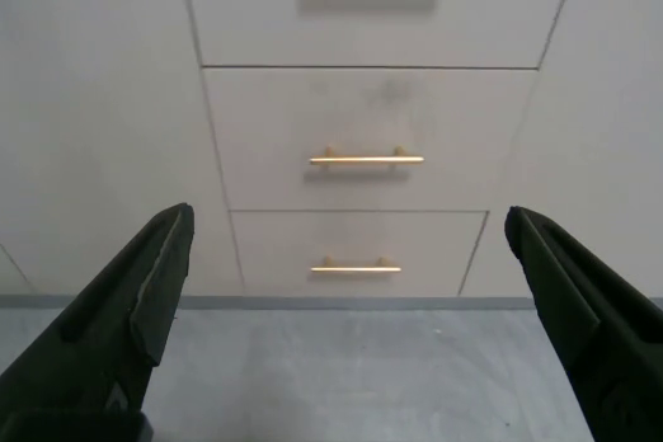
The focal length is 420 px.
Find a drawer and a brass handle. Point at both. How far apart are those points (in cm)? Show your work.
Drawer: at (423, 241), depth ≈ 69.0 cm
Brass handle: at (384, 267), depth ≈ 74.4 cm
Difference in the image plane ≈ 7.4 cm
Depth difference = 74.4 − 69.0 = 5.4 cm
Total distance = √(difference in the image plane² + depth difference²) = √(7.4² + 5.4²) = 9.2 cm
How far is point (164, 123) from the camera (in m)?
0.536
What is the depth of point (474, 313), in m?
0.859
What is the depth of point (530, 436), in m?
0.722
